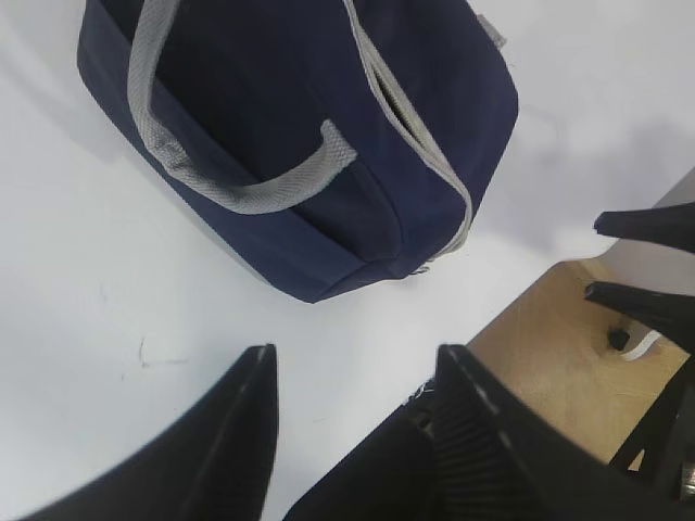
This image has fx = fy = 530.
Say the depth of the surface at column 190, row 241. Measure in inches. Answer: 16.0 in
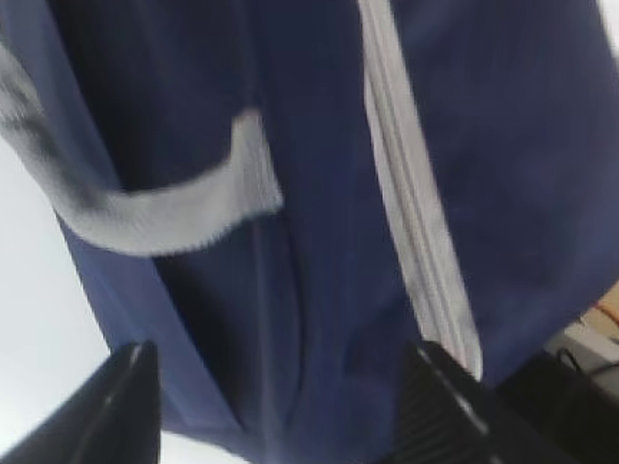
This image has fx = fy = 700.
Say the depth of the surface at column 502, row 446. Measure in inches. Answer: 3.4 in
